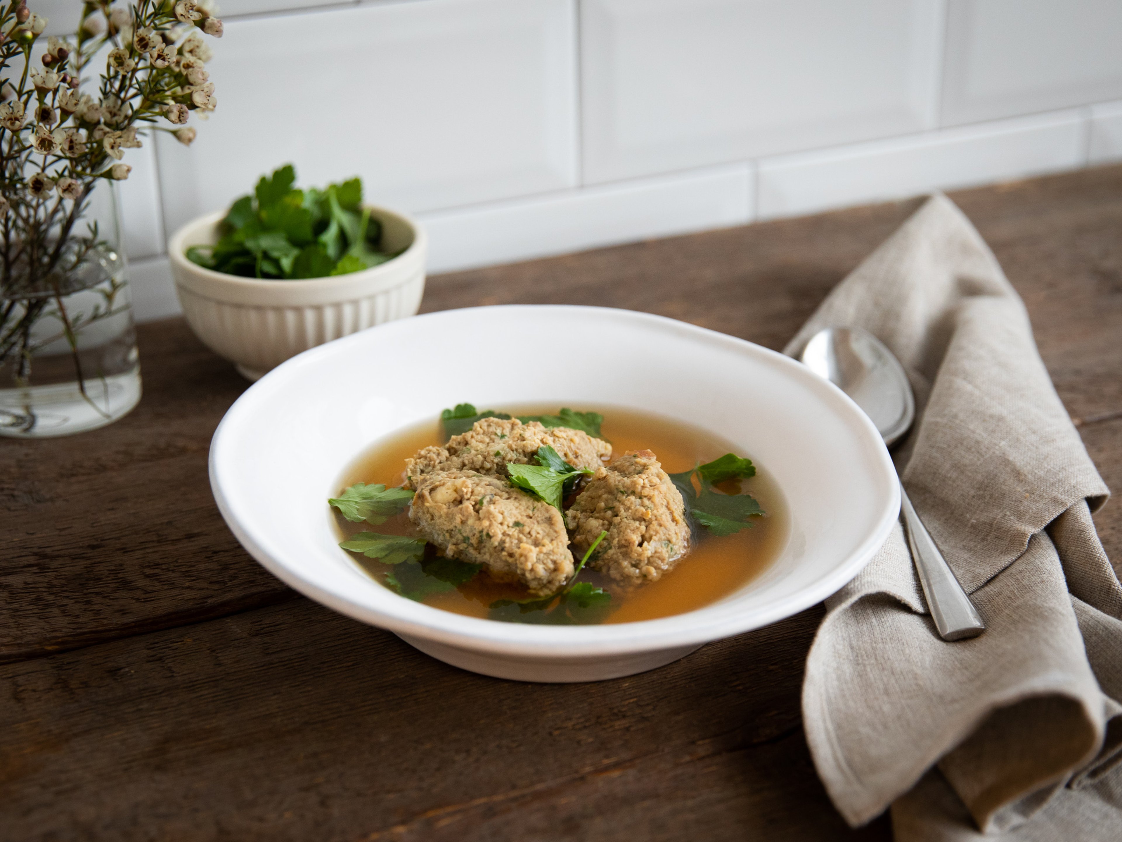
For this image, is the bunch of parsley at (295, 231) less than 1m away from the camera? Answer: yes
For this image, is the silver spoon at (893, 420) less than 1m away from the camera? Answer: yes
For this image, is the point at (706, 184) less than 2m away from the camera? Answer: yes
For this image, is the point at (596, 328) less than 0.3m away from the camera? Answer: no
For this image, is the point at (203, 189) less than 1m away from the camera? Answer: yes
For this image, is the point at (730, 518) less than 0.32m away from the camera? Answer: no
